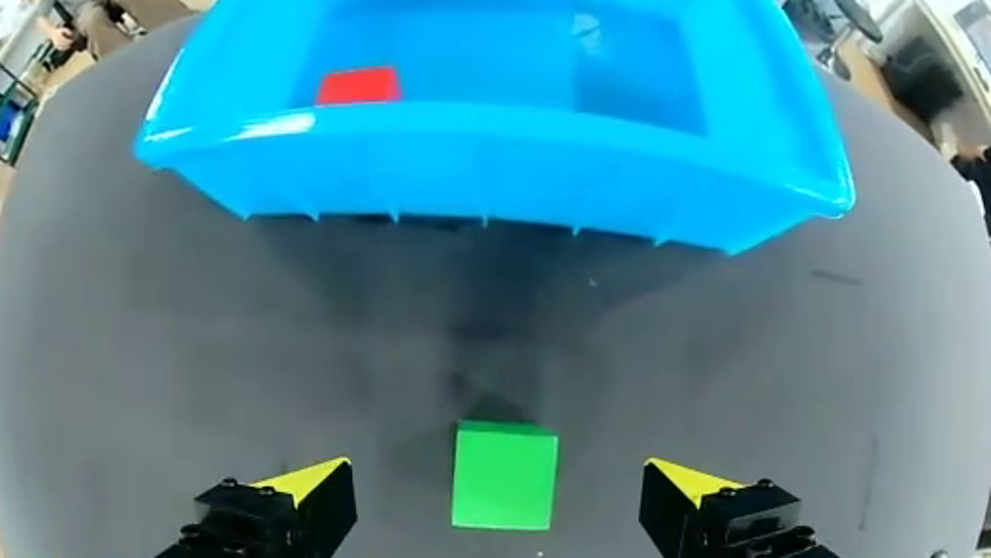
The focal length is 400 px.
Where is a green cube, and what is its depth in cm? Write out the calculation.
Location: (505, 462)
Edges: (455, 473), (553, 480)
Size in pixels = √((553 − 455)² + (480 − 473)²) = 98 px
Real size ≈ 2.9 cm
Depth = focal length × real size / size in pixels = 400 × 2.9 / 98 = 11.8 cm
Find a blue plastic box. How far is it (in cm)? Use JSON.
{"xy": [605, 76], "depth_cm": 16.0}
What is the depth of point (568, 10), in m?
0.165
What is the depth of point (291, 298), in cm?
14.0
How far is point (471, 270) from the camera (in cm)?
14.6
